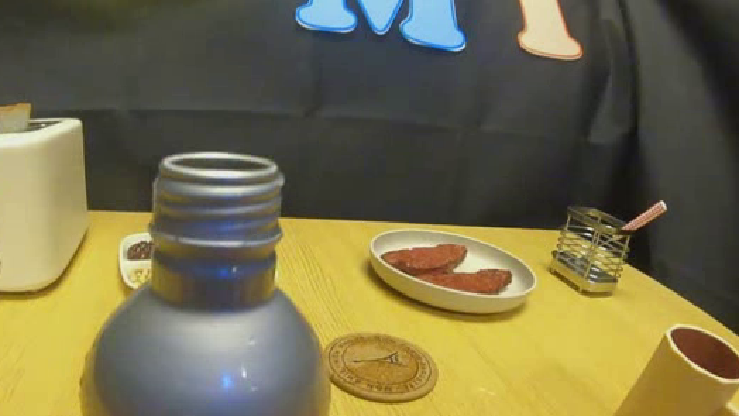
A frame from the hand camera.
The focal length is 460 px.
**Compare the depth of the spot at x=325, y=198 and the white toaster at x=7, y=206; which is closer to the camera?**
The white toaster at x=7, y=206.

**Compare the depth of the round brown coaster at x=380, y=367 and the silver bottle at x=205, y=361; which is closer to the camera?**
The silver bottle.

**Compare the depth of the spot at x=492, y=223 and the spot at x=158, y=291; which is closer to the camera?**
The spot at x=158, y=291.

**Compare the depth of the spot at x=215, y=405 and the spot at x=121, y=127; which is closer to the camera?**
The spot at x=215, y=405.

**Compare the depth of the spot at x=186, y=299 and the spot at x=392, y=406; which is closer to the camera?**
The spot at x=186, y=299.

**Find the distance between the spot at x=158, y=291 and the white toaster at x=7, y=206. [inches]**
12.7in.

